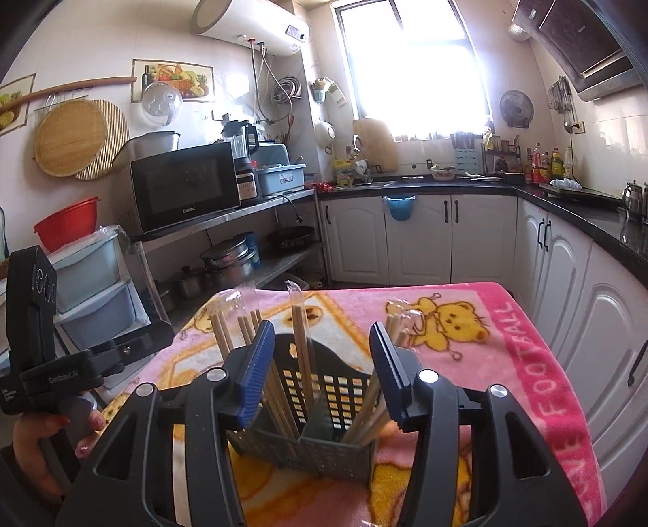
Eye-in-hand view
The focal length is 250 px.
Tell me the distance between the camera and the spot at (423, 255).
144.8 cm

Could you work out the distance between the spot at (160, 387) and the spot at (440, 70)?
247.6 cm

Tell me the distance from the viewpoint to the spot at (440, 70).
139.4 cm

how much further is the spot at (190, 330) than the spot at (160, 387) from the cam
19.1 cm

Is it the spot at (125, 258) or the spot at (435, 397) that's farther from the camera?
the spot at (125, 258)

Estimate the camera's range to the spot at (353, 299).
59.5 cm

